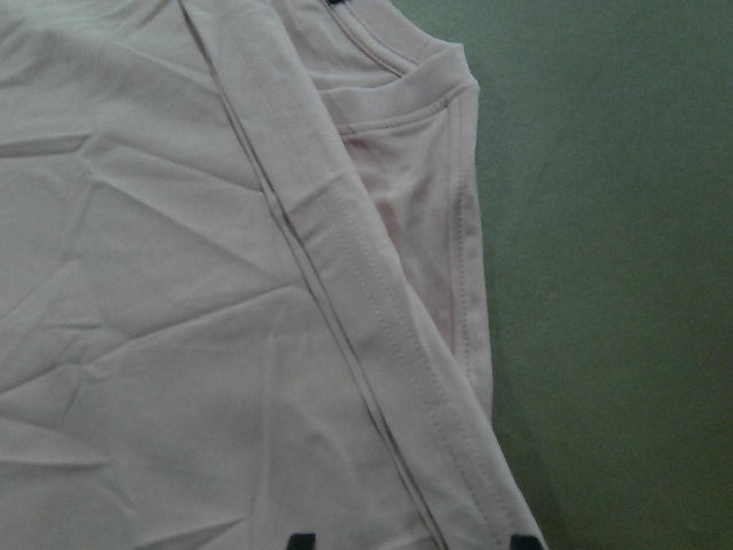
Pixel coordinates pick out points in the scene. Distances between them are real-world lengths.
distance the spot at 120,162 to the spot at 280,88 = 70 millimetres
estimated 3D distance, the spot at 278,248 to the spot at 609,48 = 154 millimetres
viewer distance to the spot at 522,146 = 200 millimetres
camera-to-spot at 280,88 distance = 211 millimetres
